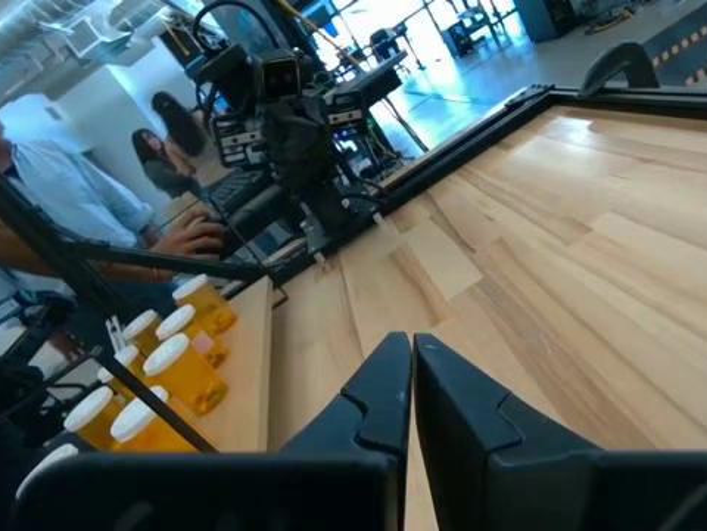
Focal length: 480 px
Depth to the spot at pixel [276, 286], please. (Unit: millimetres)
744
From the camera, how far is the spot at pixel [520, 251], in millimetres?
437
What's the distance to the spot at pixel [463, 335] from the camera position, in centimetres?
38.5
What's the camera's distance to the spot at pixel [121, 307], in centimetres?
73.1
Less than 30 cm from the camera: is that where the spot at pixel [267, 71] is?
nope
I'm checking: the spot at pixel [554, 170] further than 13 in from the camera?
yep
